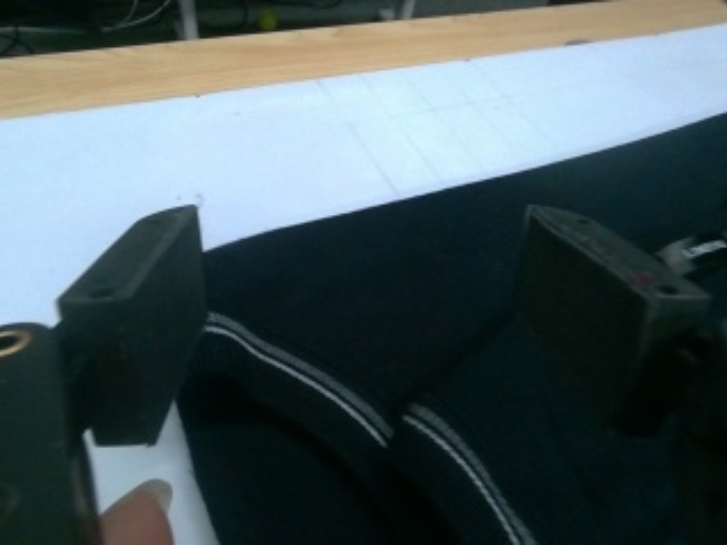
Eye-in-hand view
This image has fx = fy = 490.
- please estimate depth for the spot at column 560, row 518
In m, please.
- Around 0.172 meters
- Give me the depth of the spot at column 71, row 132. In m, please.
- Around 0.257 meters
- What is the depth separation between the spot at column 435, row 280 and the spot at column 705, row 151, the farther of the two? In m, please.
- Around 0.101 meters
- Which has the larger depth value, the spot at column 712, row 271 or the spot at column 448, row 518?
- The spot at column 712, row 271
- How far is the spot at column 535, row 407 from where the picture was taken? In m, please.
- Around 0.194 meters
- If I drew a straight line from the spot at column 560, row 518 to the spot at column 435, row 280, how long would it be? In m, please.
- Around 0.104 meters
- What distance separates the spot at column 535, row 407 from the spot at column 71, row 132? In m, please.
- Around 0.265 meters
